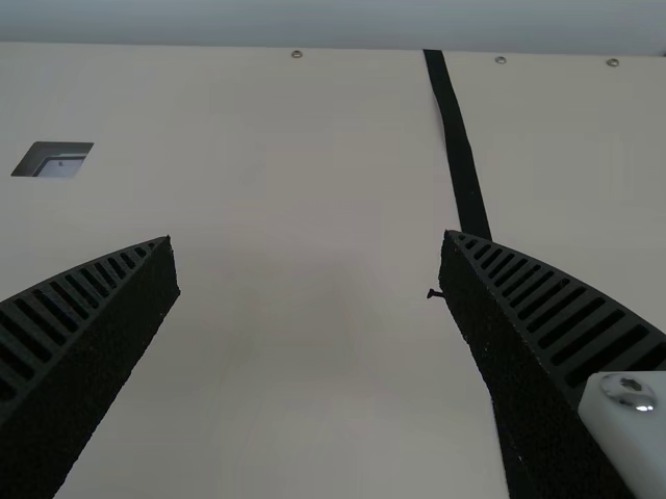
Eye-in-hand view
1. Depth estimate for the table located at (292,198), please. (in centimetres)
36.8 cm
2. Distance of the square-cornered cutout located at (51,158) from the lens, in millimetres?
401 mm
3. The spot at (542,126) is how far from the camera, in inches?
16.9 in
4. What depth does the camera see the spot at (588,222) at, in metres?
0.351 m
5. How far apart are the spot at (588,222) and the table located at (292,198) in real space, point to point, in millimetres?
259 mm
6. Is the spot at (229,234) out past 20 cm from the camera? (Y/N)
Y
